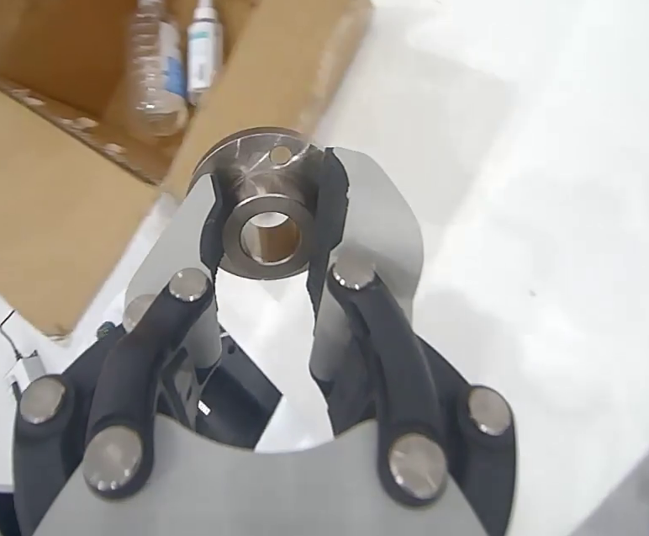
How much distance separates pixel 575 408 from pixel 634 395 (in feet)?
0.130

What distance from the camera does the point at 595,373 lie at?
1.048ft

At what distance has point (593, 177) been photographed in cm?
31.6

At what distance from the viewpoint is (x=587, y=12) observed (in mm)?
310

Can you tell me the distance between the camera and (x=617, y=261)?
313 mm

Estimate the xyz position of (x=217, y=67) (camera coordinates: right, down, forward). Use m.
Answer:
(-0.117, -0.213, 0.396)

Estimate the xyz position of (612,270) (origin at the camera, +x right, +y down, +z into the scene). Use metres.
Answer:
(0.210, 0.002, 0.314)

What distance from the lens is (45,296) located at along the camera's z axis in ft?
0.843

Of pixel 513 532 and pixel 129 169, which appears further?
pixel 513 532

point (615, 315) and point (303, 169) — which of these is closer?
point (303, 169)

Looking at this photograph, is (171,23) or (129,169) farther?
(171,23)

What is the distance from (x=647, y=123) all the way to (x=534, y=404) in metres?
0.227

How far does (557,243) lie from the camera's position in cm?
32.5

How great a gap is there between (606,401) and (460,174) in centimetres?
19.4

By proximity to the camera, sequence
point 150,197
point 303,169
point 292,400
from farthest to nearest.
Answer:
point 292,400
point 150,197
point 303,169

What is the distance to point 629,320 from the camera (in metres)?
0.312

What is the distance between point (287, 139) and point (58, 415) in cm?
9.4

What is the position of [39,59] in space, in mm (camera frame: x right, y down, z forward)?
(-323, -229, 382)

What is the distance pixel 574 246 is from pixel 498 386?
12.1 cm

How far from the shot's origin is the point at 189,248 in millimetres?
97

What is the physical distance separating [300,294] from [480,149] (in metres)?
0.207

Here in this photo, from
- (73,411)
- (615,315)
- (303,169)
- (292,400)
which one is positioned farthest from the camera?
(292,400)

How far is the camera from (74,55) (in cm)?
40.9
